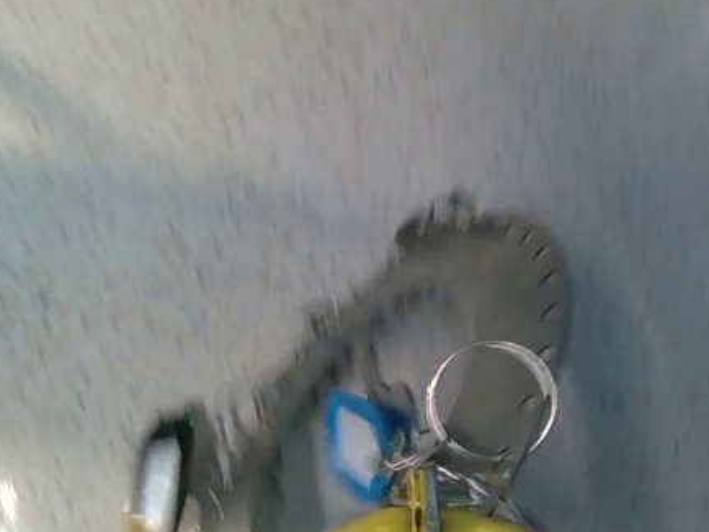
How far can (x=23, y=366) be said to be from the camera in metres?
0.238

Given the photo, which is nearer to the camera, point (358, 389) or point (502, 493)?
point (502, 493)

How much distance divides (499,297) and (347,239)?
0.067m

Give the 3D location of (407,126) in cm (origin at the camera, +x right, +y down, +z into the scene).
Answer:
(2.5, -6.4, 30.0)

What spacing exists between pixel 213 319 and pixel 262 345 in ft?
0.071

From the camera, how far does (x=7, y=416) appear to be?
0.751ft

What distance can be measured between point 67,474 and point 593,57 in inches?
11.96

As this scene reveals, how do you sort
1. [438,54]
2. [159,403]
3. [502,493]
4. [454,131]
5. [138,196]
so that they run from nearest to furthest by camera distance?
[502,493], [159,403], [138,196], [454,131], [438,54]

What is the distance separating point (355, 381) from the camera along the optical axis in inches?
9.41

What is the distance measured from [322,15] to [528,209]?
0.480ft

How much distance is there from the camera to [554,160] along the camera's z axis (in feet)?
0.965

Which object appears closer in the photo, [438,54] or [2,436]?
[2,436]

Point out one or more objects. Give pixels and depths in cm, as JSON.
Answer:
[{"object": "blue tag", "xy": [355, 441], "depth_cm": 21.4}]

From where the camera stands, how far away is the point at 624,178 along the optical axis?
291 millimetres

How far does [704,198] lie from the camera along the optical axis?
0.287 m

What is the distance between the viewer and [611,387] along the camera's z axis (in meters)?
0.241

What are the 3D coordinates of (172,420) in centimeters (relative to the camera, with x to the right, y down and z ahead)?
(-6.3, 5.4, 22.9)

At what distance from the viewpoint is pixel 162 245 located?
0.867ft
